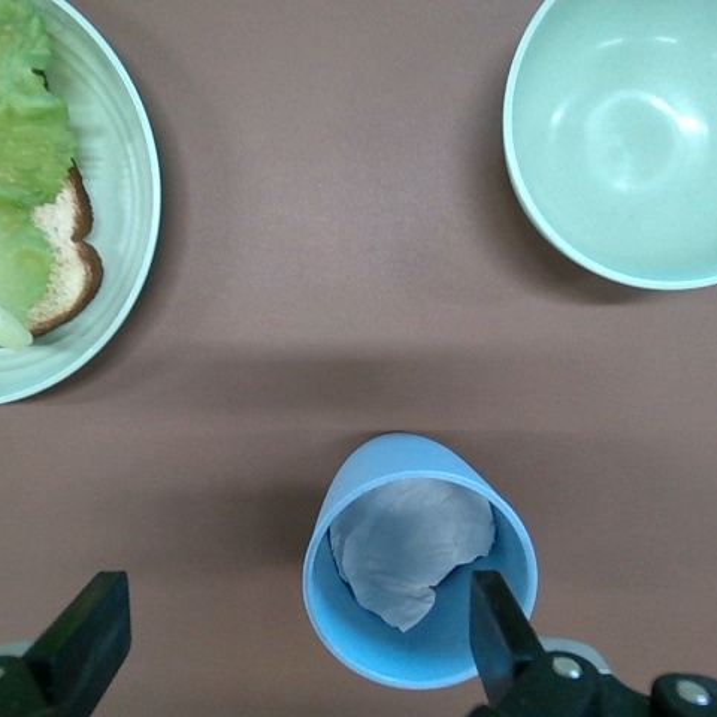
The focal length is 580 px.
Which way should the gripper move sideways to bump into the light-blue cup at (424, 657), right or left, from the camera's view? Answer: right
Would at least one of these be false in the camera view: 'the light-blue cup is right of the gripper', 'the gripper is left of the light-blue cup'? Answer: no
